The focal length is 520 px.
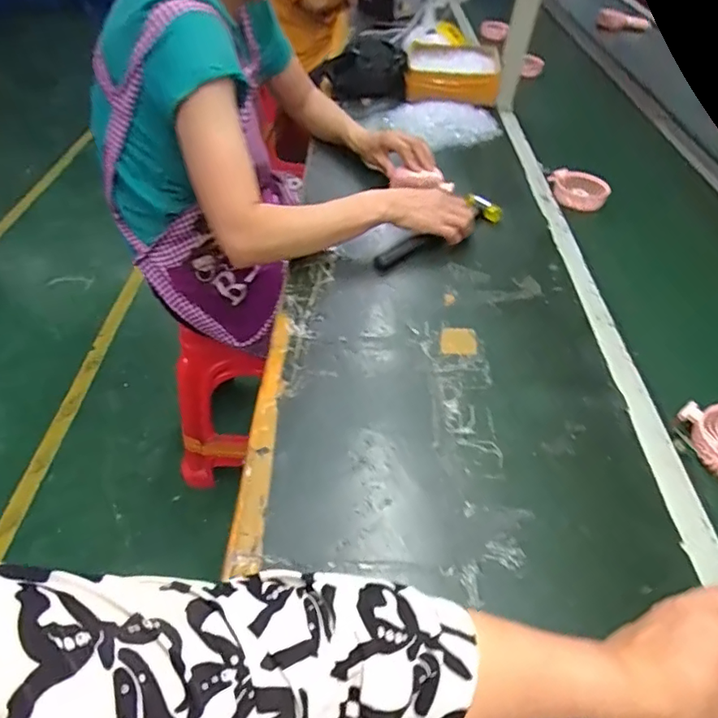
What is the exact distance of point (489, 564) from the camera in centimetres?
44.8

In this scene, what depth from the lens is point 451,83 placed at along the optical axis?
41.66 inches

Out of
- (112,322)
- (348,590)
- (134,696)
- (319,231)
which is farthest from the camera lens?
(112,322)

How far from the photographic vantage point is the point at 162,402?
4.851 feet

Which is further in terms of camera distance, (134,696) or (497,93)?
(497,93)

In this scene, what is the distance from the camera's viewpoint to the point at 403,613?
0.29 metres

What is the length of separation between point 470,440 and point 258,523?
226mm

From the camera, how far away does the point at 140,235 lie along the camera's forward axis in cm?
81.0

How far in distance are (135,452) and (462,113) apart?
1.09m

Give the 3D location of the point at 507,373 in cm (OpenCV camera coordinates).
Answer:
(17.0, 1.6, 59.5)

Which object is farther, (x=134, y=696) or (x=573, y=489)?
(x=573, y=489)

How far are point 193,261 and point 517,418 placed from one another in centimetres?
54.0

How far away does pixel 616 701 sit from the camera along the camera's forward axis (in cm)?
33.0

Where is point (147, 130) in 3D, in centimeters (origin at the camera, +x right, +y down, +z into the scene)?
(-27.0, -29.2, 66.2)

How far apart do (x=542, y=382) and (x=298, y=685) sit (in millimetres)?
440

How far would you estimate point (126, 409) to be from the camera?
58.23 inches

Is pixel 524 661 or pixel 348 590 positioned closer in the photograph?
pixel 348 590

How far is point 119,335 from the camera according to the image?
1.57 m

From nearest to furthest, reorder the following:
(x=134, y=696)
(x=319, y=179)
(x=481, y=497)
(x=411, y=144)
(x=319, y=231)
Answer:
(x=134, y=696), (x=481, y=497), (x=319, y=231), (x=411, y=144), (x=319, y=179)

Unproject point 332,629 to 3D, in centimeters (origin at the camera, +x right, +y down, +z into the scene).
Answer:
(-1.3, 13.7, 26.4)

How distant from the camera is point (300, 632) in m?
0.25

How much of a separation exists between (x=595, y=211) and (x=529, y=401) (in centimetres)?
48.5

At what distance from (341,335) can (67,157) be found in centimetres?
198.5
